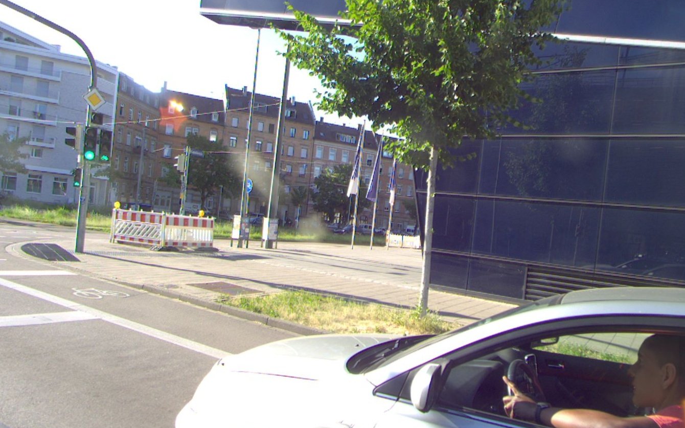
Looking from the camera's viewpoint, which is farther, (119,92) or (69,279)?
(119,92)

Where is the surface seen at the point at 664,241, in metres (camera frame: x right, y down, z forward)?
(6.23, 0.51, 9.41)

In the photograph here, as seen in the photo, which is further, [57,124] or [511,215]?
[57,124]

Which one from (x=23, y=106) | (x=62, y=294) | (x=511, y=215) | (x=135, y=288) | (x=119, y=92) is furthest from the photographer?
(x=119, y=92)

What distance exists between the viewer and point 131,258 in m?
13.0

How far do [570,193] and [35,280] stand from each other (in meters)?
10.3

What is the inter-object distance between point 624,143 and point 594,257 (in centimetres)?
228

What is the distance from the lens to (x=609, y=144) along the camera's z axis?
10129 mm

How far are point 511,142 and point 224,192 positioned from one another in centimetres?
6502

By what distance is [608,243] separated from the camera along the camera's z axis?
32.8 ft

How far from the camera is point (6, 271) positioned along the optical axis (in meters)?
9.62

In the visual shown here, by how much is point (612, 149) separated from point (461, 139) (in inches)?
164

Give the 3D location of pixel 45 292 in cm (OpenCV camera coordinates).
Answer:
(-460, 118, 807)

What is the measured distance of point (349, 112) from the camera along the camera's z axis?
7.23 metres

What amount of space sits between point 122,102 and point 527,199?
245 feet

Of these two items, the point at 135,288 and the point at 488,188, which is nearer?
the point at 135,288

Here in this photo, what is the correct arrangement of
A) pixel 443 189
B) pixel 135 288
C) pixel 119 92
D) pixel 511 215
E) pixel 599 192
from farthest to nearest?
pixel 119 92 > pixel 443 189 > pixel 511 215 > pixel 599 192 > pixel 135 288

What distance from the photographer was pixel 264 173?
7620 cm

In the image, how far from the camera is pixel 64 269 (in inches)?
418

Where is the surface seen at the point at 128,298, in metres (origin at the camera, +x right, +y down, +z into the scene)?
(-3.45, 1.32, 8.33)

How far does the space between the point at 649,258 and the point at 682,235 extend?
0.69m

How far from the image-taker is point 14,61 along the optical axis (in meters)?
67.3

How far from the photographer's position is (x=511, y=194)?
36.6 feet
